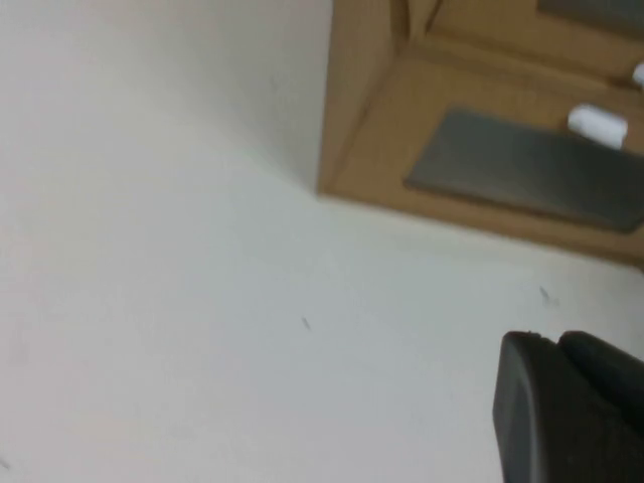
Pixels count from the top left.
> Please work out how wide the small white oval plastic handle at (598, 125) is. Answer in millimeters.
18 millimeters.
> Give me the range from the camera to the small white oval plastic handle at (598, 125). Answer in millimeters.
350 millimeters.
